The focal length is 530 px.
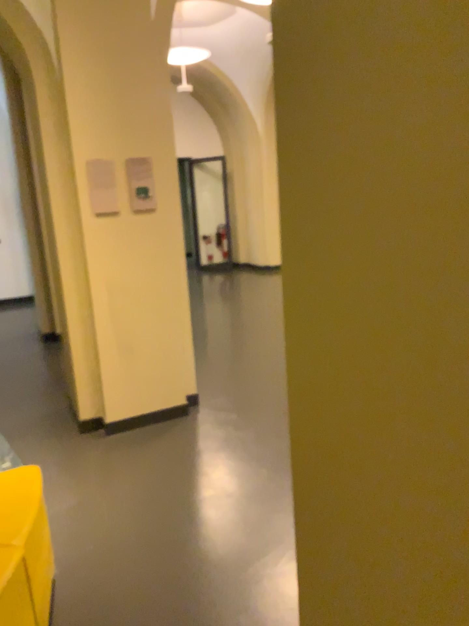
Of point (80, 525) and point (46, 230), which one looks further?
point (46, 230)

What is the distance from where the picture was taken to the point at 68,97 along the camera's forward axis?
9.90ft

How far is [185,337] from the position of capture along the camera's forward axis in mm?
3578

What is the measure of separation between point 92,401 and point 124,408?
0.68 feet

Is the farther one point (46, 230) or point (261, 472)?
point (46, 230)

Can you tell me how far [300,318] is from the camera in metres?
0.67

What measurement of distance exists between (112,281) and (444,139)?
2.98 m

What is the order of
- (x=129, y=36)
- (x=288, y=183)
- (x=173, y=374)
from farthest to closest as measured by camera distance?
(x=173, y=374) > (x=129, y=36) > (x=288, y=183)

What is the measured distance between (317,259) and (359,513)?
301 millimetres

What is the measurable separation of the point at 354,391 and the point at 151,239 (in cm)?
285

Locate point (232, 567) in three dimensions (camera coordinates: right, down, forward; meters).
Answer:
(-0.01, 1.04, 2.10)

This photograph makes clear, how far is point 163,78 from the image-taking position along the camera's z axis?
3113mm

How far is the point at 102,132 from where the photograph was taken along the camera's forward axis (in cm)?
306

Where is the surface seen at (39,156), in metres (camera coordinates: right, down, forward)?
(-1.18, -0.90, 3.19)

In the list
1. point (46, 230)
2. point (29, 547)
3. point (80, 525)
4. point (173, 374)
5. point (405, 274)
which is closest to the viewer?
point (405, 274)

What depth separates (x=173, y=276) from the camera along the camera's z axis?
349 centimetres

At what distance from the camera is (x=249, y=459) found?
2932 mm

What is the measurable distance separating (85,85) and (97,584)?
2.53 m

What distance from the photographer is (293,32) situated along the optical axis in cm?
60

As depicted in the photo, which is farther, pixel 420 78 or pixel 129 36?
pixel 129 36

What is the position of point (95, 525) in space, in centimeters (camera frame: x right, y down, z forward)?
(-64, 101, 244)

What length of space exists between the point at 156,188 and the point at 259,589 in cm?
225

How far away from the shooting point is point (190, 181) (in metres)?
3.51
